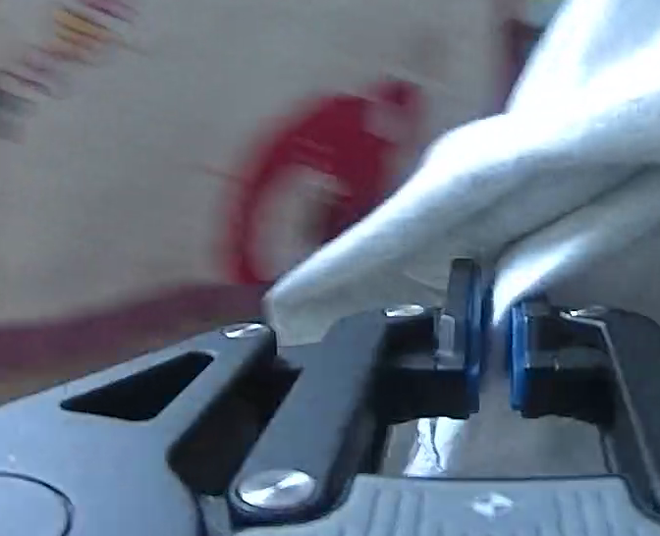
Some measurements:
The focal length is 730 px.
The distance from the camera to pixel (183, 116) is 22.1 in.
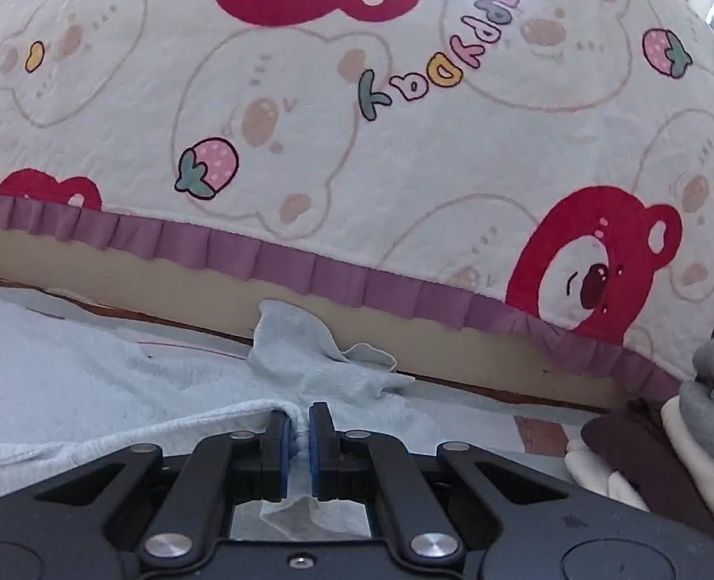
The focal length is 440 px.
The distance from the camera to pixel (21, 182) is 17.0 in.
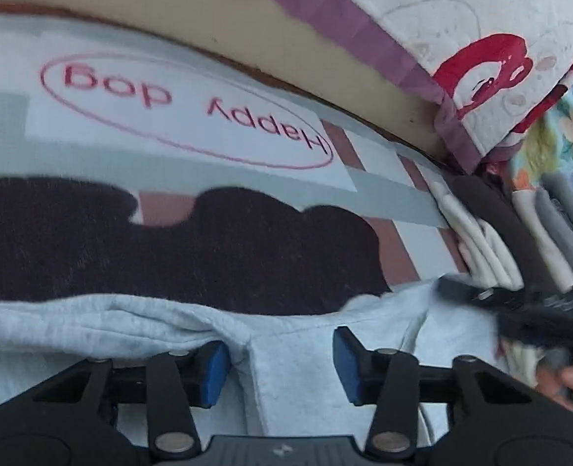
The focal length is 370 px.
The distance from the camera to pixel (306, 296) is 8.9 in.
